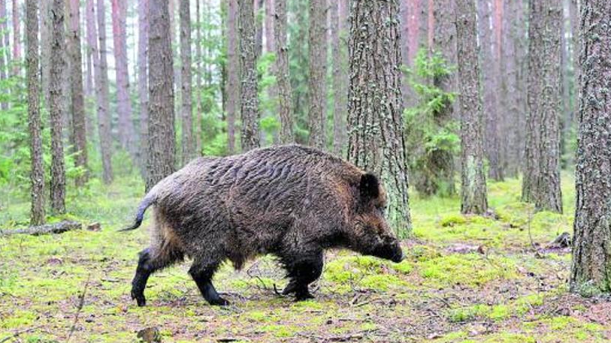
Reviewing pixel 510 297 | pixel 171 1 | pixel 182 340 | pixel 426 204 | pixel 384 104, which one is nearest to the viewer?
pixel 182 340

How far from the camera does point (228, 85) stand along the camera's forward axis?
84.2 feet

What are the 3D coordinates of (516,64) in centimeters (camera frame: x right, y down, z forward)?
(1000, -509, 3483)

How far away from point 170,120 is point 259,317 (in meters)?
9.71

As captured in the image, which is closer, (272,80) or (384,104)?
(384,104)

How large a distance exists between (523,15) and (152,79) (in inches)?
1107

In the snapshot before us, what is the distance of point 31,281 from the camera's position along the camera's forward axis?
8378 mm

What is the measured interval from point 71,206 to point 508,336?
563 inches

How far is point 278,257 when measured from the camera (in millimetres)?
7696

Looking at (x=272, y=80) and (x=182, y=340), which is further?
(x=272, y=80)

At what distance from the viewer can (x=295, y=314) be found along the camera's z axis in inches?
262

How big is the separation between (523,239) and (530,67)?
6.11m

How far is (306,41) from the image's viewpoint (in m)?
29.3

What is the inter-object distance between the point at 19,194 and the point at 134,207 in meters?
2.95

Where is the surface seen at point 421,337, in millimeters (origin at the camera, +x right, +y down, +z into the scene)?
(881, 1256, 5554)

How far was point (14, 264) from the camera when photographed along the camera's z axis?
968 cm

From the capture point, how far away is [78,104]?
907 inches

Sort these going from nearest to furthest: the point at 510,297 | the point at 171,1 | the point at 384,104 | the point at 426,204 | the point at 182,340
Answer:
1. the point at 182,340
2. the point at 510,297
3. the point at 384,104
4. the point at 426,204
5. the point at 171,1

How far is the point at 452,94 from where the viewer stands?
18296 mm

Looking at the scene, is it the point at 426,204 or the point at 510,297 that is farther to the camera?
the point at 426,204

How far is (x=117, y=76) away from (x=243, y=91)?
28.4m

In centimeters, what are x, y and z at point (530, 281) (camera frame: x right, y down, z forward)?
(251, 123, 820)

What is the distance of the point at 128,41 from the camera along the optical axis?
65.5 metres
